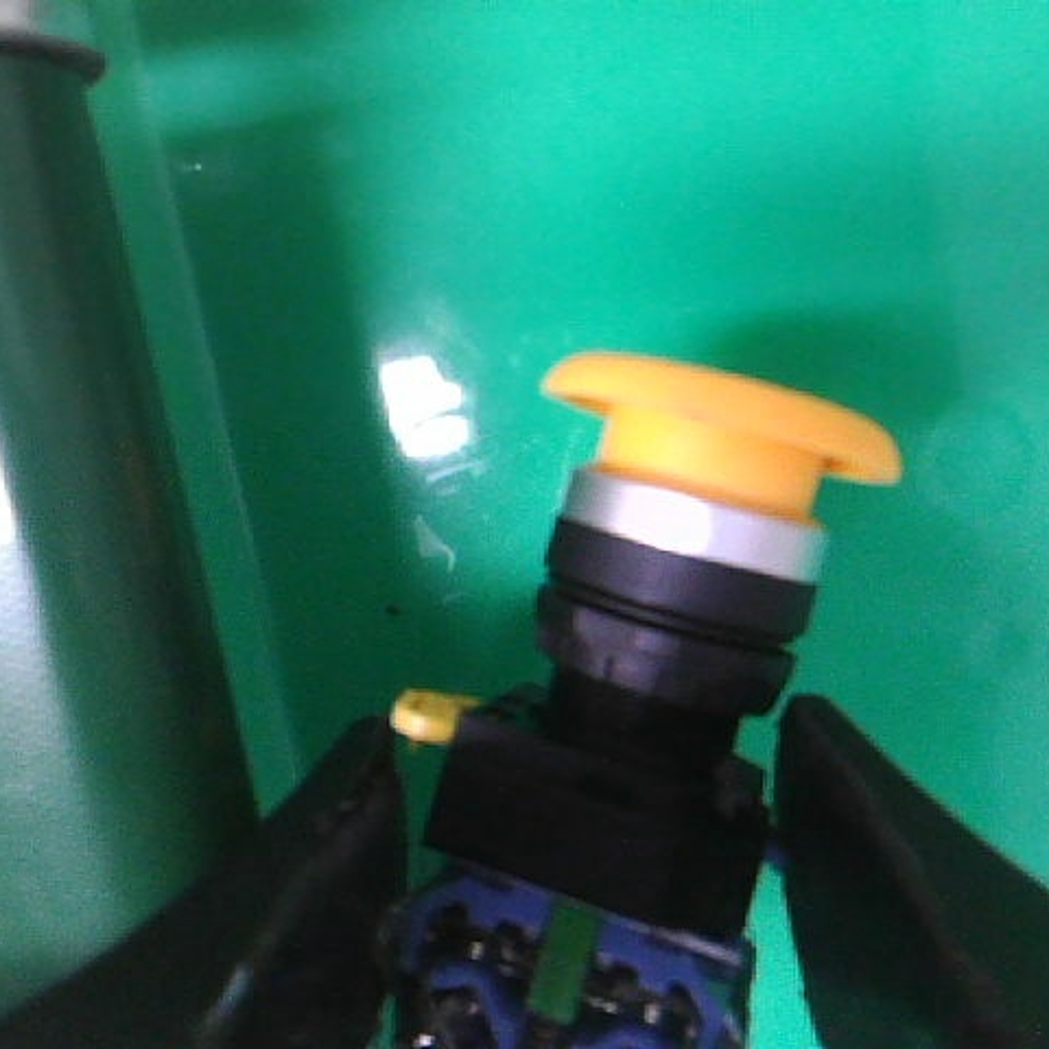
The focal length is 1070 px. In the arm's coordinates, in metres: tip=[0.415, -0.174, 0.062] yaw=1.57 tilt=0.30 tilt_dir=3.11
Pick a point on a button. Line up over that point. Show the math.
Button: at (726, 442)
Going straight down, the gripper lands at: (600, 792)
Gap right in the picture: about 0.013 m
Gap up in the picture: about 0.038 m
Picture right, in the arm's axes = (cos(yaw), sin(yaw)) = (cos(1.57), sin(1.57)) = (0.001, 1.000)
Picture up, in the arm's axes = (-sin(yaw), cos(yaw)) = (-1.000, 0.001)
Move = gap right * picture right + gap up * picture up = 0.013 * (0.001, 1.000) + 0.038 * (-1.000, 0.001) = (-0.038, 0.013) m
Goal = tip + move = (0.415, -0.174) + (-0.038, 0.013) = (0.377, -0.161) m
Length of the move = sqrt((-0.038)^2 + 0.013^2) = 0.040 m
Lined up before moving (within 0.02 m)? 0.040 >= 0.02, so no
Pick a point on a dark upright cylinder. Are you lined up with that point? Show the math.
Dark upright cylinder: at (18, 438)
Going straight down, the gripper lands at: (600, 792)
Gap right in the picture: about -0.053 m
Gap up in the picture: about 0.041 m
Picture right, in the arm's axes = (cos(yaw), sin(yaw)) = (cos(1.57), sin(1.57)) = (0.001, 1.000)
Picture up, in the arm's axes = (-sin(yaw), cos(yaw)) = (-1.000, 0.001)
Move = gap right * picture right + gap up * picture up = -0.053 * (0.001, 1.000) + 0.041 * (-1.000, 0.001) = (-0.041, -0.053) m
Goal = tip + move = (0.415, -0.174) + (-0.041, -0.053) = (0.374, -0.227) m
Length of the move = sqrt((-0.041)^2 + (-0.053)^2) = 0.067 m
Lined up (within 0.02 m)? 0.067 >= 0.02, so no
